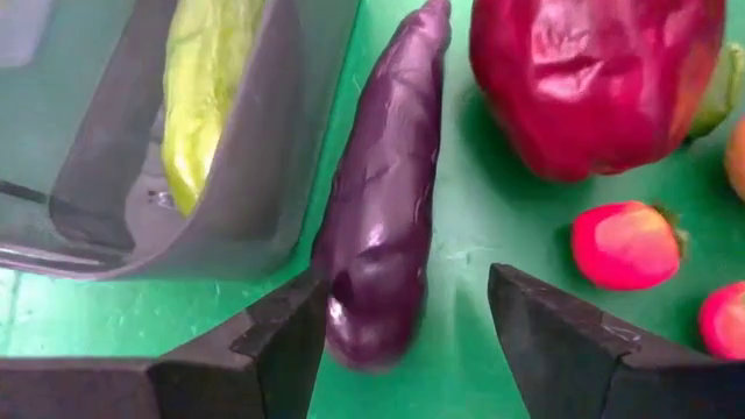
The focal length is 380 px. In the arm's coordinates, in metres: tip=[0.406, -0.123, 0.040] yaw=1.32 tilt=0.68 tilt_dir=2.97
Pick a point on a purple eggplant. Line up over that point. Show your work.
Purple eggplant: at (384, 210)
Going straight down, the gripper lands at: (410, 281)
Error right in the image ≈ -0.007 m
Error up in the image ≈ 0.021 m
Image right, in the arm's axes = (cos(yaw), sin(yaw)) = (cos(1.32), sin(1.32)) = (0.248, 0.969)
Image up, in the arm's axes = (-sin(yaw), cos(yaw)) = (-0.969, 0.248)
Move = error right × image right + error up × image up = -0.007 × (0.248, 0.969) + 0.021 × (-0.969, 0.248) = (-0.022, -0.002) m
Goal = tip + move = (0.406, -0.123) + (-0.022, -0.002) = (0.384, -0.125) m
Distance to move = √((-0.022)² + (-0.002)²) = 0.022 m
Lined up to begin with (within 0.02 m)? 0.022 ≥ 0.02, so no
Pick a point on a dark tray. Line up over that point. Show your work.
Dark tray: at (252, 175)
Going straight down, the gripper lands at: (410, 281)
Error right in the image ≈ -0.042 m
Error up in the image ≈ 0.024 m
Image right, in the arm's axes = (cos(yaw), sin(yaw)) = (cos(1.32), sin(1.32)) = (0.248, 0.969)
Image up, in the arm's axes = (-sin(yaw), cos(yaw)) = (-0.969, 0.248)
Move = error right × image right + error up × image up = -0.042 × (0.248, 0.969) + 0.024 × (-0.969, 0.248) = (-0.034, -0.035) m
Goal = tip + move = (0.406, -0.123) + (-0.034, -0.035) = (0.372, -0.158) m
Distance to move = √((-0.034)² + (-0.035)²) = 0.049 m
Lined up to begin with (within 0.02 m)? 0.049 ≥ 0.02, so no
